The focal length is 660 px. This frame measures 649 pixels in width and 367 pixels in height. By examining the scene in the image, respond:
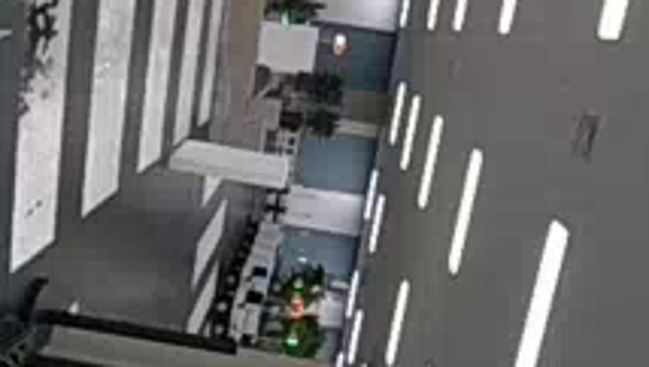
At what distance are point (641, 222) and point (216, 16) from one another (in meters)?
4.00

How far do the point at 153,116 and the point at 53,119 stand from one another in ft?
5.24

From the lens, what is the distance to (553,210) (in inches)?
173.92

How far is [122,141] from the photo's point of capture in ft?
11.90

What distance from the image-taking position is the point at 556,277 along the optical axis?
165.68 inches

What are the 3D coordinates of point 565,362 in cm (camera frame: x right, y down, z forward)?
(135.4, 101.4, 389.0)

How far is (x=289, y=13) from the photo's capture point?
370.54 inches

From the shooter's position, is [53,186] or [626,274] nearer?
[53,186]

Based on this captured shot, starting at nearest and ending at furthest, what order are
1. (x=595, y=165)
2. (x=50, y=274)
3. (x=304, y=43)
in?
1. (x=50, y=274)
2. (x=595, y=165)
3. (x=304, y=43)

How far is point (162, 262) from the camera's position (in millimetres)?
5300

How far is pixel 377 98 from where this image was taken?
14.33 metres

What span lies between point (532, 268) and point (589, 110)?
1183 millimetres

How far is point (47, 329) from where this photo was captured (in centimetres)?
282.8

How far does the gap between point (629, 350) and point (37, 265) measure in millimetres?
2724

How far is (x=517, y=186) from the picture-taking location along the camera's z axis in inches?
205.86

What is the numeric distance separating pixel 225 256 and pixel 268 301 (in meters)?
1.43

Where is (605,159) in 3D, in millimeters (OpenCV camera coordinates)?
(1551, -140, 3805)

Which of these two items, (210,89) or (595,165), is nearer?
(595,165)

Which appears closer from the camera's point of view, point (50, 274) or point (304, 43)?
point (50, 274)

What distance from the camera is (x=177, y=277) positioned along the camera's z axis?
20.282 ft

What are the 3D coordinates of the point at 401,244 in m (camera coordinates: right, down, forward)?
(1.115, 0.891, 9.939)

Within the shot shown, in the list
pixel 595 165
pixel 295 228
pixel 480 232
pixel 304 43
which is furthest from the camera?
pixel 295 228

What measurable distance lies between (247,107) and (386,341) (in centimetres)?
410.7
